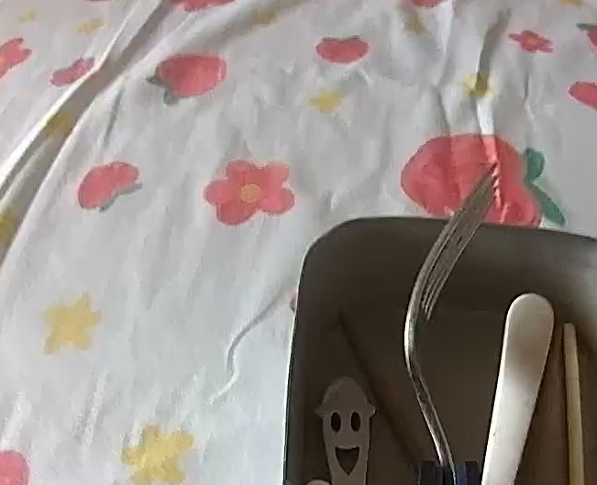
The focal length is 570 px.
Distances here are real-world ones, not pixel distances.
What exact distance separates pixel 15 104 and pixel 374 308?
11.54 inches

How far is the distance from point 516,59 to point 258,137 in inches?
7.56

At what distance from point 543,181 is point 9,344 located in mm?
275

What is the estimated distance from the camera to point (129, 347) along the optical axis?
22.4 centimetres

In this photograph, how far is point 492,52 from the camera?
0.36 meters

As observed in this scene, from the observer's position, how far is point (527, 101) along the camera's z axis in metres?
0.33

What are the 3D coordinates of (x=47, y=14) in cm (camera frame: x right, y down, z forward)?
(-23.5, -20.7, 44.2)

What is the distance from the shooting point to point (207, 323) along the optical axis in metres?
0.23

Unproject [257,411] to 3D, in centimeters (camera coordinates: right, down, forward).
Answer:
(-1.7, 6.1, 20.3)

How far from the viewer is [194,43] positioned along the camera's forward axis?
0.38 metres

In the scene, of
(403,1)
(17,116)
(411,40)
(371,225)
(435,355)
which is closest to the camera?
(371,225)

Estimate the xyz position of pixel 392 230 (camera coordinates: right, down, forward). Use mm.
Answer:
(32, -4, 190)

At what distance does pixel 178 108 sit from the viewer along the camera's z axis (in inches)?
12.82

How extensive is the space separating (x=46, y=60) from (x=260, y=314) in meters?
0.29

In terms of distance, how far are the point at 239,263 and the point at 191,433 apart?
79mm

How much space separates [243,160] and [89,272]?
9.6cm

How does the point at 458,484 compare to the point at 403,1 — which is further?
the point at 403,1

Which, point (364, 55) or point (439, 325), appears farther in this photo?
point (364, 55)

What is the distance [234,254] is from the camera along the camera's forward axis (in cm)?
25.2

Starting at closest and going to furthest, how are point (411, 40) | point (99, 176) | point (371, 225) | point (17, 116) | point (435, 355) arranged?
point (371, 225) < point (435, 355) < point (99, 176) < point (17, 116) < point (411, 40)

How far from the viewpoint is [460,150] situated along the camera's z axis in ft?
0.96

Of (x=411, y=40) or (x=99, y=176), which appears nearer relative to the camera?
(x=99, y=176)

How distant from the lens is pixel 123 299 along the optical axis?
24.0 centimetres
